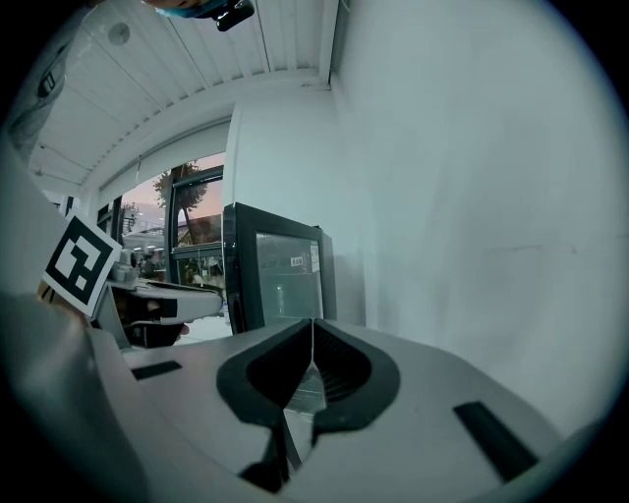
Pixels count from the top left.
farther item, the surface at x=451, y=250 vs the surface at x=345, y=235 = the surface at x=345, y=235
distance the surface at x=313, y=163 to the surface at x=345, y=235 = 60.4 cm
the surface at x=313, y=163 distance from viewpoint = 104.8 cm
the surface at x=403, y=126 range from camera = 42.3 cm
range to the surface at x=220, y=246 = 124.5 cm
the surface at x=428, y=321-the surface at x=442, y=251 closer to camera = the surface at x=442, y=251
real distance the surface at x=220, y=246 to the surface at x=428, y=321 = 155.2 cm
